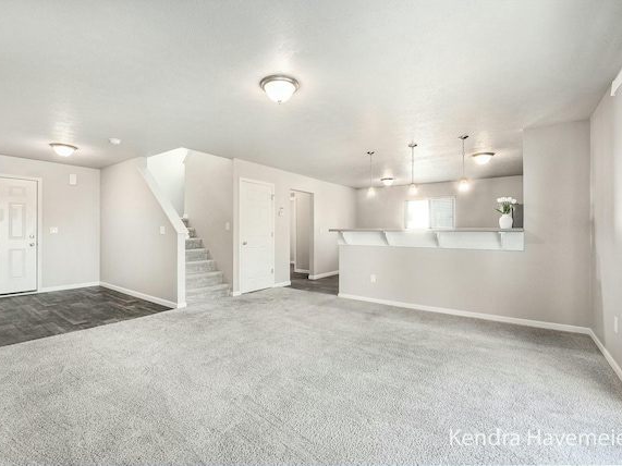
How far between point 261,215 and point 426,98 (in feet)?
12.0

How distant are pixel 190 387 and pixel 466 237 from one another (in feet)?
12.5

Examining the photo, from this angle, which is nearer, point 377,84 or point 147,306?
point 377,84

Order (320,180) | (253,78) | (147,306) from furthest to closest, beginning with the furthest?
(320,180)
(147,306)
(253,78)

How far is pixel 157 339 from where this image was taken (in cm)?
330

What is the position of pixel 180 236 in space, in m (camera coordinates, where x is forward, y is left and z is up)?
(4.58, 1.93, -0.06)

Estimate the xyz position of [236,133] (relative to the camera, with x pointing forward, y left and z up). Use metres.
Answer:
(4.06, 0.97, 1.29)

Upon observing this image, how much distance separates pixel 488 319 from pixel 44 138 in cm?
643

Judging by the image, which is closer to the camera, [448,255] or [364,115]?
[364,115]

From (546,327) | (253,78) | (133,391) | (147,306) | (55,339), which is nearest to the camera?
(133,391)

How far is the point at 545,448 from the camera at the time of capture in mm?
1719

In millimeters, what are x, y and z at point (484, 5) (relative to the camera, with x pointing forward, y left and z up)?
(1811, -971, 1278)

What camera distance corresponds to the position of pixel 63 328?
3621 mm

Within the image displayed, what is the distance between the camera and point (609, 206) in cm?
292

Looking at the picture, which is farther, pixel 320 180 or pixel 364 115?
pixel 320 180

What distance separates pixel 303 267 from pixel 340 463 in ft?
23.7

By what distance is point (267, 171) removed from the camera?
6.09 m

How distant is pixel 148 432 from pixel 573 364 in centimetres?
336

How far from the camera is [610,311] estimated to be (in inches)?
115

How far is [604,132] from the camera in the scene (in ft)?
10.1

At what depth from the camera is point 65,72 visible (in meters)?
2.47

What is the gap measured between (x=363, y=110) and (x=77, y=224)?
5791 mm

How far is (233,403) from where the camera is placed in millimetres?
2081
